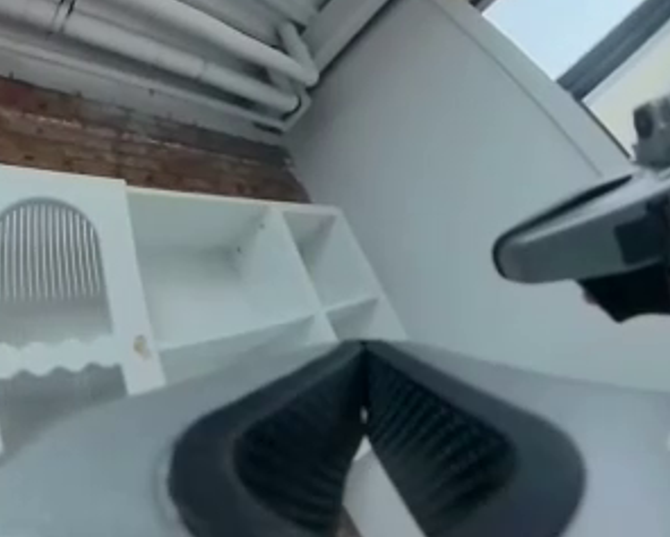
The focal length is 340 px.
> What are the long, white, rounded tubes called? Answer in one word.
Pipes
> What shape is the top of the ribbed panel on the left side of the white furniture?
A rounded arch
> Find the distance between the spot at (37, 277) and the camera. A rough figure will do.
About 445 mm.
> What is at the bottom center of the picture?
It is a pair of dark gripper fingers with ridged inner surfaces.
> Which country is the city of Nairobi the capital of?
Kenya
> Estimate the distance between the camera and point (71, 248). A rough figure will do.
About 502 mm.
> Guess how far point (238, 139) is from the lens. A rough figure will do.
About 1504 mm.
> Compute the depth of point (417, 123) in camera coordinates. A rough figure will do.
About 1266 mm.
